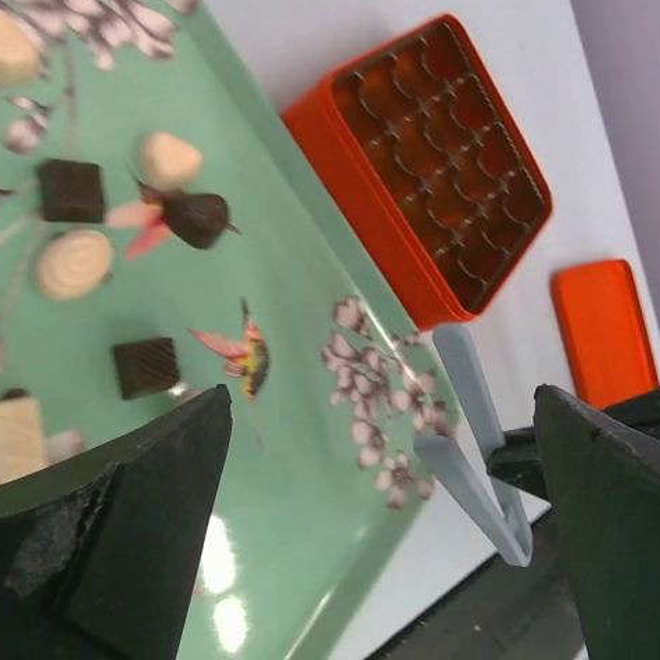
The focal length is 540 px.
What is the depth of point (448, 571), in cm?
38.4
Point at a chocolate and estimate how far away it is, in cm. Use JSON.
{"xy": [71, 187], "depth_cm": 24.7}
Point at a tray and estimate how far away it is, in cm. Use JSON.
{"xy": [315, 508], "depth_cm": 31.8}
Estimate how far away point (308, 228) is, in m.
0.351
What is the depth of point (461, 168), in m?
0.412
